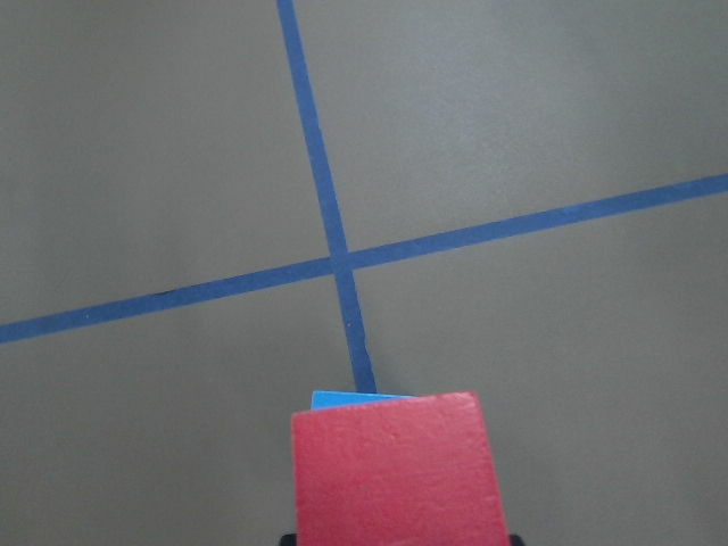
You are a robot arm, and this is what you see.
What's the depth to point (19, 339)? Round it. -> 11 inches.
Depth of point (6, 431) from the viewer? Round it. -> 10 inches.
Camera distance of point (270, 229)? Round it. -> Maybe 11 inches.
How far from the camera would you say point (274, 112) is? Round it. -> I'd say 12 inches.
